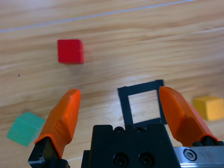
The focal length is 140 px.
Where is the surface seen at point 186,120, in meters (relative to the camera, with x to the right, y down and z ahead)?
(0.052, 0.024, 0.094)

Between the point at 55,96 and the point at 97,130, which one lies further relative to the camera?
the point at 55,96

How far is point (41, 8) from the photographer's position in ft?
0.837

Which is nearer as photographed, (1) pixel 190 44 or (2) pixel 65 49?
(2) pixel 65 49

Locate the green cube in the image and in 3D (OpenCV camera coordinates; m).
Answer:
(24, 128), at (-0.152, 0.075, 0.237)

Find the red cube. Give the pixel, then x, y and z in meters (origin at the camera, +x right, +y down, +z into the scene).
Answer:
[70, 51], at (-0.068, -0.056, 0.227)

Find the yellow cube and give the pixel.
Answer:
(209, 106)

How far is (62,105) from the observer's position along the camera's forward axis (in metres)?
0.105

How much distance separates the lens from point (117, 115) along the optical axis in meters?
0.289

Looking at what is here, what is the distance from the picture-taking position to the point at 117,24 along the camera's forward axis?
0.880 ft

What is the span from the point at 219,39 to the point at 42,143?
0.360m

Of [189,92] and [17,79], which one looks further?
[189,92]

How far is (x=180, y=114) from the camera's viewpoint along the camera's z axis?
0.324 ft

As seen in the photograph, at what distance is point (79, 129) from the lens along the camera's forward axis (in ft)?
0.938

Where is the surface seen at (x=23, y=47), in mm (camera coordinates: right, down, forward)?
(-168, -72, 260)

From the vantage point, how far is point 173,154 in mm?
64

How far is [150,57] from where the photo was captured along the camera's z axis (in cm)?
28.0

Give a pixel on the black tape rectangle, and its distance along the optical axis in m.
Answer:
[123, 105], 0.287 m

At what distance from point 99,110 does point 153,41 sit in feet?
0.583

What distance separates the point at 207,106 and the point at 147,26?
0.648ft

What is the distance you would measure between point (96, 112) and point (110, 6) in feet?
0.692
